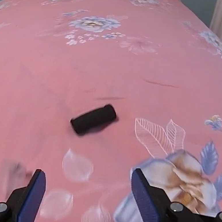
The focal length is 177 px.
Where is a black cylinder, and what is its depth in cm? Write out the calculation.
Position in the image: (93, 119)
Edge pixels: (73, 128), (115, 111)
Size in pixels = sqrt((115 - 73)^2 + (128 - 111)^2) = 45 px
Physical size ≈ 8.5 cm
Distance = focal length * physical size / size in pixels = 177 * 8.5 / 45 = 33.4 cm
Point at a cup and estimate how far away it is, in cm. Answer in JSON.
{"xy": [12, 173], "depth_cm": 28.7}
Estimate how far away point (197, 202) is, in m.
0.240
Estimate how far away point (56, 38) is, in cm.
57.9
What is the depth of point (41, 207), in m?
0.253
